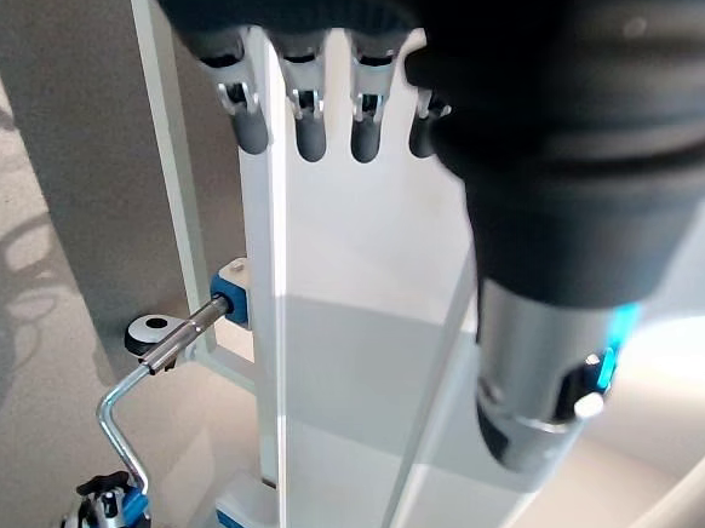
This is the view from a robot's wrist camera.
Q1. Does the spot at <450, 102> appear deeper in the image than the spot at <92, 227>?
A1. No

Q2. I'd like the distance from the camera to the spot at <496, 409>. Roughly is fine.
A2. Approx. 8cm

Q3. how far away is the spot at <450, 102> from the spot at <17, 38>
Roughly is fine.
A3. Approx. 63cm

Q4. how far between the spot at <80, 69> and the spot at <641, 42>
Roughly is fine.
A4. Approx. 68cm

